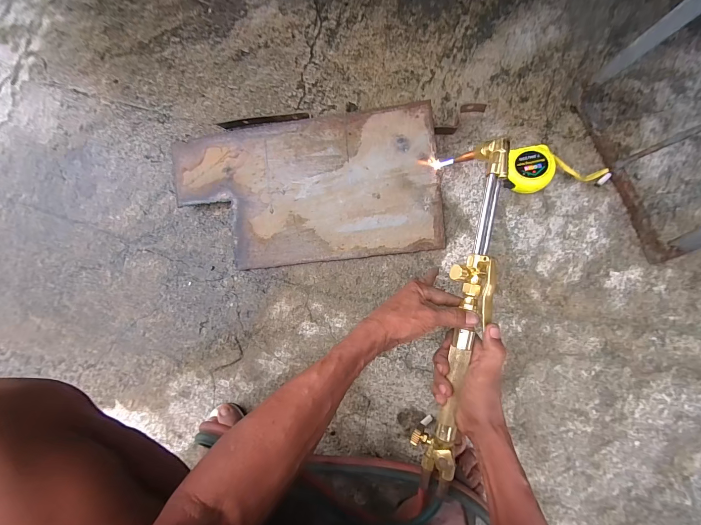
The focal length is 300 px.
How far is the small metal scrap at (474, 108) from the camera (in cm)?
53.2
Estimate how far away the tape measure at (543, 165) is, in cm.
51.0
